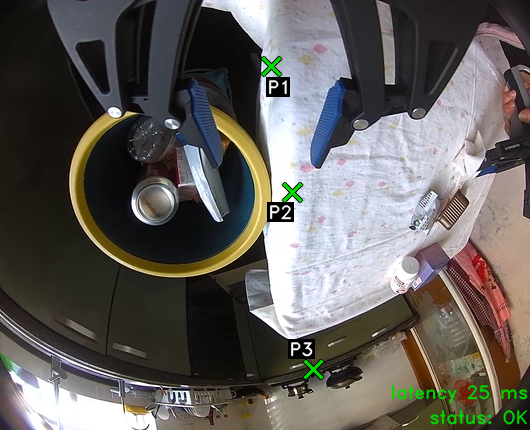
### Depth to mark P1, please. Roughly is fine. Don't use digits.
ten centimetres

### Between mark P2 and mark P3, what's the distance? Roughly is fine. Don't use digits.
one hundred fifty-two centimetres

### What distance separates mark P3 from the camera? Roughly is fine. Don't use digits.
one hundred twelve centimetres

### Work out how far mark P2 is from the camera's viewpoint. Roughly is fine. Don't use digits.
sixteen centimetres

